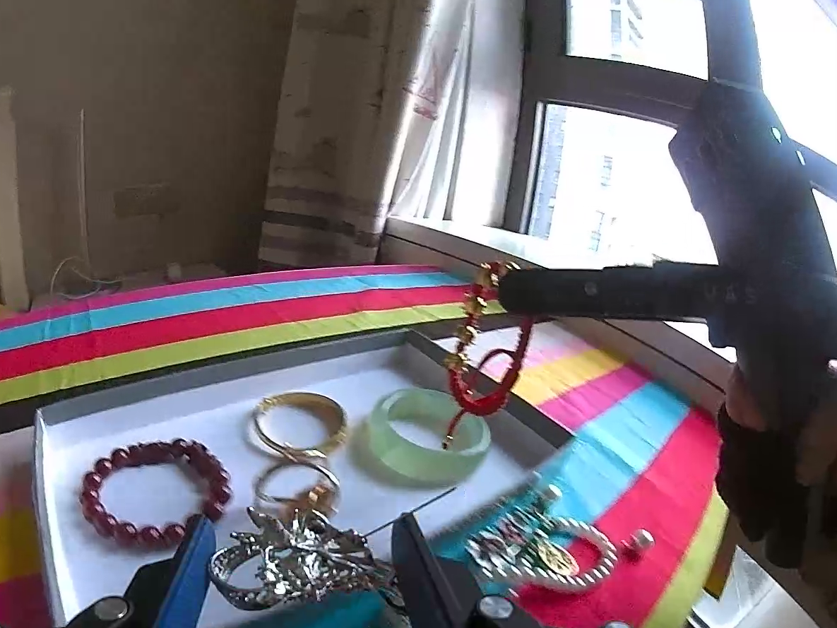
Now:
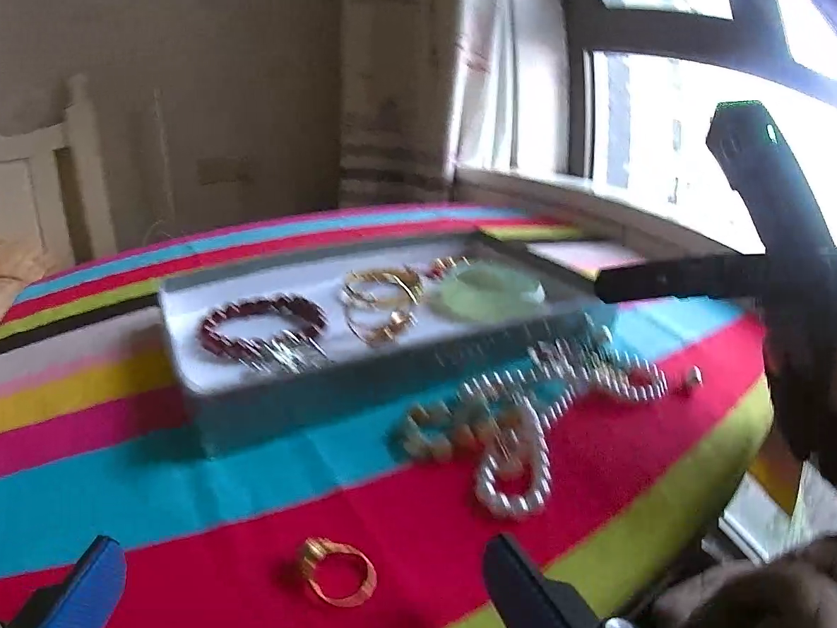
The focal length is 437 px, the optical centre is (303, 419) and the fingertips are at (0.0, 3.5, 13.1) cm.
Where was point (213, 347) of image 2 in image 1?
[96, 523]
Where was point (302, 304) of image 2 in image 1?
[202, 455]
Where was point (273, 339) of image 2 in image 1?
[164, 525]
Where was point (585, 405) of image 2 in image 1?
[528, 600]
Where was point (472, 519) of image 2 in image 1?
out of view
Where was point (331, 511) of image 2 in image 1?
out of view
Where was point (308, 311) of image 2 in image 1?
[208, 467]
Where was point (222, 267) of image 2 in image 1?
[119, 368]
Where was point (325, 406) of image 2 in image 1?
out of view
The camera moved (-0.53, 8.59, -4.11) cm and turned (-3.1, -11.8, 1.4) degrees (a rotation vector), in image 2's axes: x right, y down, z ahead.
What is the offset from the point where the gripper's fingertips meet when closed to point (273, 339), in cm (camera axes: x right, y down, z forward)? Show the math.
In image 1: (164, 525)
Lens distortion: small
Corrected for the turn = (164, 525) rotated by (3.1, 11.8, -1.4) degrees = (261, 498)
Disparity in y = 498 − 339 = 159 px
Pixels from centre = 498 − 419 = 79 px
Depth = (focal length × move down − pixels from centre × move ahead) ÷ disparity = (437 × 8.59 − 79 × (-4.11)) ÷ 159 = (3753.83 − (-324.69)) ÷ 159 = 4078.52 ÷ 159 = 25.7 cm
Right of the camera = (x − centre x) × depth ÷ focal length = (273 − 303) × 25.7 ÷ 437 = -1.8 cm
Down from the camera = (y − centre y) × depth ÷ focal length = (339 − 419) × 25.7 ÷ 437 = -4.7 cm
From the fingertips = (right, down, depth) − fingertips = (-1.8, -4.7, 25.7) − (0.0, 3.5, 13.1) = (-1.8, -8.2, 12.6) cm
Between the fingers? no
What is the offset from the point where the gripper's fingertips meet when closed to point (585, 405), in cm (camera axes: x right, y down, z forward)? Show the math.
In image 1: (528, 600)
Lens distortion: too large to triangulate
Estimated depth ≈ 19.9 cm
Right of the camera ≈ 15.1 cm
Down from the camera ≈ -0.8 cm
From the fingertips = (right, down, depth) − fingertips = (15.1, -0.8, 19.9) − (0.0, 3.5, 13.1) = (15.1, -4.3, 6.8) cm
Between the fingers? no
